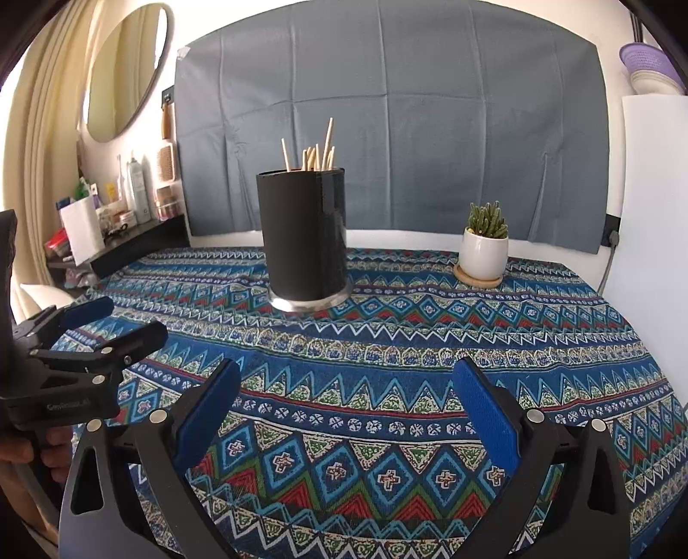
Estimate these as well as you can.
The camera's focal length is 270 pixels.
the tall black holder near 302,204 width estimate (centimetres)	9.8
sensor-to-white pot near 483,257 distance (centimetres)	33.7
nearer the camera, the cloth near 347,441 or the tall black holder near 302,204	cloth
